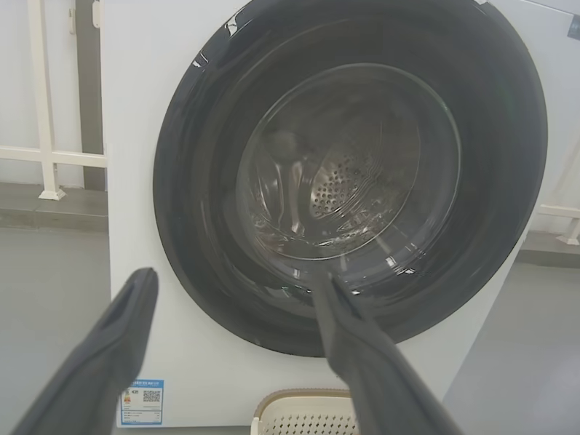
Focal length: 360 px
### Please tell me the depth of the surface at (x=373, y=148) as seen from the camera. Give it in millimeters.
489 millimeters, roughly.

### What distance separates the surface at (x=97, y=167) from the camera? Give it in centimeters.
104.4 centimeters or so.

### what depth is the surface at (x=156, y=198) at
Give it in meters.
Maybe 0.371 meters.

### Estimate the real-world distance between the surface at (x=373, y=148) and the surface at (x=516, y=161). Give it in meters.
Approximately 0.164 meters.

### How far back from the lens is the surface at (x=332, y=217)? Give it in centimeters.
It's 53.0 centimeters away.

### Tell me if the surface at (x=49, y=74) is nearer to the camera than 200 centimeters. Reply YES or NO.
YES

